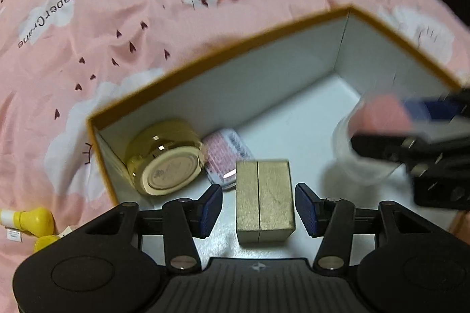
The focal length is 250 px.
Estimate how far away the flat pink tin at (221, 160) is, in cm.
25.0
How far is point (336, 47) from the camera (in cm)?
31.1
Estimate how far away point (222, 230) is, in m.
0.23
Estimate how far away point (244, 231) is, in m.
0.14
